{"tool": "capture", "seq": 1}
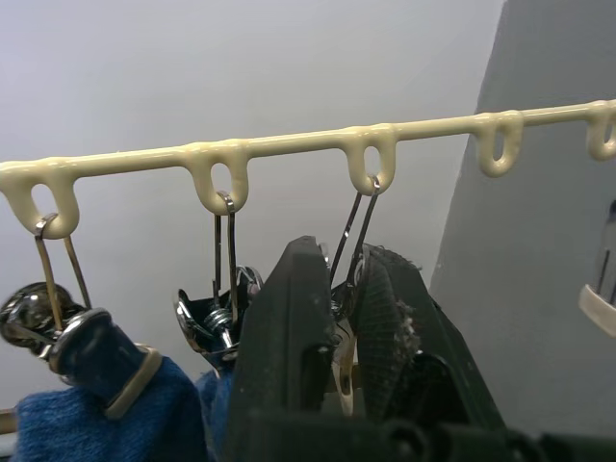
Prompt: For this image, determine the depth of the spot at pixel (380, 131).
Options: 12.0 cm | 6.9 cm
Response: 12.0 cm

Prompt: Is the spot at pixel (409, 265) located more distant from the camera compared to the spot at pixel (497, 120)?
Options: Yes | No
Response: No

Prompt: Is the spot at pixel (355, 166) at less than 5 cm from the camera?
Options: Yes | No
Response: No

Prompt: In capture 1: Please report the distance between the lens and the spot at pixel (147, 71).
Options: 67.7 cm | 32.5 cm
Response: 67.7 cm

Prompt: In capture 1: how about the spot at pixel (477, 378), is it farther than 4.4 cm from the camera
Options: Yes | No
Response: Yes

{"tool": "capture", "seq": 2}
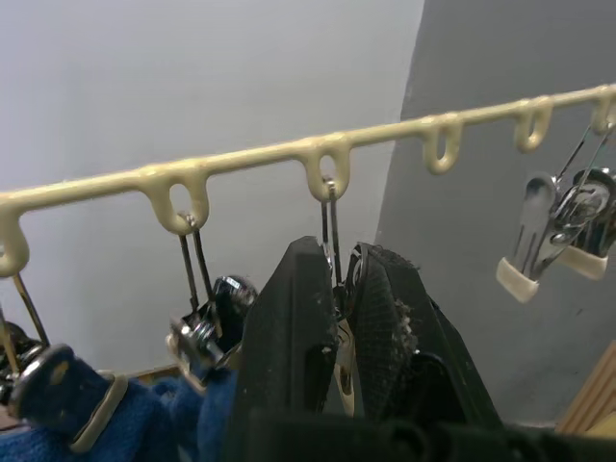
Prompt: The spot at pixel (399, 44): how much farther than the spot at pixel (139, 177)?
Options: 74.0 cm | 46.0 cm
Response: 74.0 cm

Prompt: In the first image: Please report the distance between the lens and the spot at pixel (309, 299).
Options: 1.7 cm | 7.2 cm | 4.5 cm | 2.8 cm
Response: 7.2 cm

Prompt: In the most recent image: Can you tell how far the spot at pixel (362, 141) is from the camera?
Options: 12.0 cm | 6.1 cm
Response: 12.0 cm

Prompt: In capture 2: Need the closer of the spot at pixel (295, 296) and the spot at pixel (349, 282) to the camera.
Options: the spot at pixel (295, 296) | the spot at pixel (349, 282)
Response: the spot at pixel (295, 296)

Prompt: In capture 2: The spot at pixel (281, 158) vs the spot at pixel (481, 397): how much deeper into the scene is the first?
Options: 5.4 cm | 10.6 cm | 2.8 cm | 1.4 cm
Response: 5.4 cm

